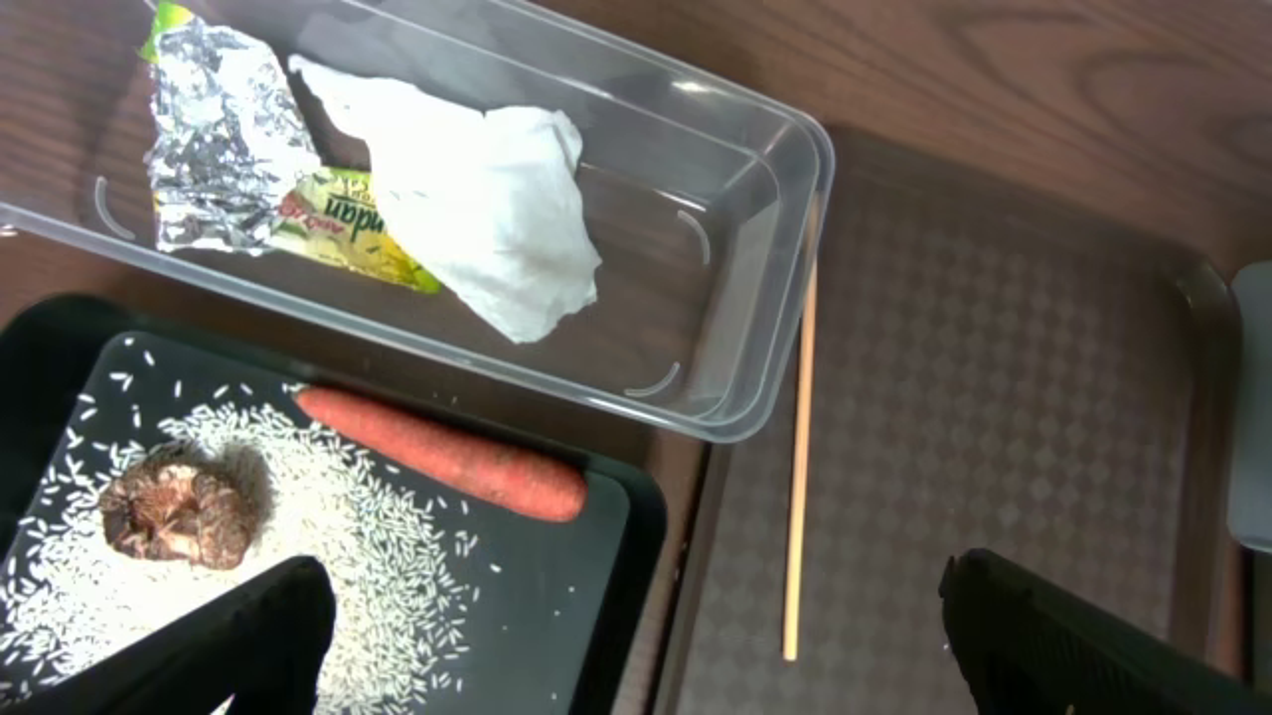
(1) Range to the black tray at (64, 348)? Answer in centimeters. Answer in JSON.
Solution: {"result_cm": 26.8}
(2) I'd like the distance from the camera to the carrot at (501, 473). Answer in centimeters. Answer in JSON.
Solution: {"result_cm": 28.3}
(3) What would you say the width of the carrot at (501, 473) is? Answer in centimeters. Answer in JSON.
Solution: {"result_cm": 2.2}
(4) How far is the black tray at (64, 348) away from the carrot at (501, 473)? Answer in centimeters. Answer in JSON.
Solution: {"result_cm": 19.0}
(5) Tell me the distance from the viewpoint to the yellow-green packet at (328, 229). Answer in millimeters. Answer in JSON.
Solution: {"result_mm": 288}
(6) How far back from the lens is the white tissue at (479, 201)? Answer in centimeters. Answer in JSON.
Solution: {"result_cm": 29.1}
